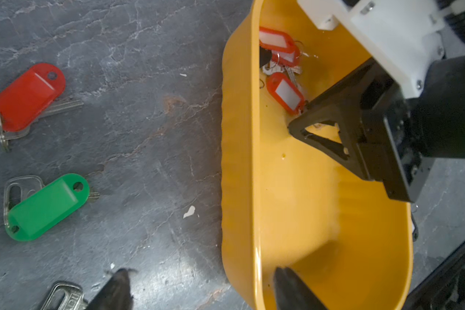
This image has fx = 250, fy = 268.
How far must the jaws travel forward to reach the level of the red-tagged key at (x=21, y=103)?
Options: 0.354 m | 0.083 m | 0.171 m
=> 0.083 m
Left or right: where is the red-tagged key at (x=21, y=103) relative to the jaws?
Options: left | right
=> left
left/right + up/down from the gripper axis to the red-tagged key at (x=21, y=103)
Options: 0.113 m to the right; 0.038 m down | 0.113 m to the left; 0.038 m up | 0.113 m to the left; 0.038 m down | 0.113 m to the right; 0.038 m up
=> 0.113 m to the left; 0.038 m up
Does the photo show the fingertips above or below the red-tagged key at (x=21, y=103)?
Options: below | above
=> below
